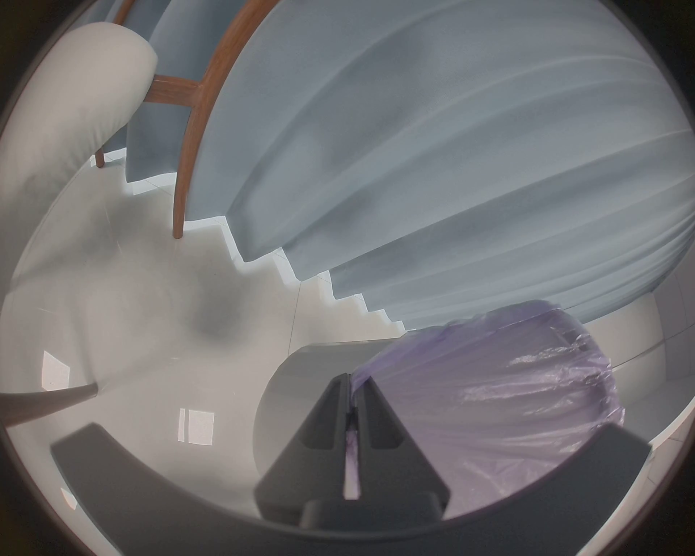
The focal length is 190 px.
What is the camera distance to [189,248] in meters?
0.396

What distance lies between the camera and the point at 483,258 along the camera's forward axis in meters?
0.417

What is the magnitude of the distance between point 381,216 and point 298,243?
0.269 m

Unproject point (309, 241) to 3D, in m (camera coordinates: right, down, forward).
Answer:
(-0.106, -0.101, 0.513)

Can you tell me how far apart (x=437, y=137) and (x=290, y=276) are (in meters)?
0.560

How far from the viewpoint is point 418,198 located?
0.330 metres

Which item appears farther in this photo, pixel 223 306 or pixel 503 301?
pixel 503 301

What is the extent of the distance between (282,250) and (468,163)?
57.2 cm

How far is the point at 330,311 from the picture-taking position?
2.357ft

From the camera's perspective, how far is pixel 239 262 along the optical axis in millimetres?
500

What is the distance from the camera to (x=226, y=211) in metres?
0.447

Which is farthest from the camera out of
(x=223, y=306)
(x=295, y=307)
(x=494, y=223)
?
(x=295, y=307)

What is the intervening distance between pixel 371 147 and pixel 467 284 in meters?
0.586

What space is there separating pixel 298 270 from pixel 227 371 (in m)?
0.352

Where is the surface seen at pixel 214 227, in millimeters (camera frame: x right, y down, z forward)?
(-383, -144, 459)

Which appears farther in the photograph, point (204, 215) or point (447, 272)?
point (447, 272)

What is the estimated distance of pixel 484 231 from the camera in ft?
1.295

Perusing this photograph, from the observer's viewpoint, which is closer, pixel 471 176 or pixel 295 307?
pixel 471 176

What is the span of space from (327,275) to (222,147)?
1.845ft

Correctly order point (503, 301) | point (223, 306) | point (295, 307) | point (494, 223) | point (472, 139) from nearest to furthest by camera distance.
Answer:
point (472, 139) < point (494, 223) < point (223, 306) < point (295, 307) < point (503, 301)

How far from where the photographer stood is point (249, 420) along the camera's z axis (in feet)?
1.245

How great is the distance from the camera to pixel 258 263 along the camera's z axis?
21.50 inches

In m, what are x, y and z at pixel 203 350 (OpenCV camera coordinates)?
(-0.346, 0.175, 0.365)
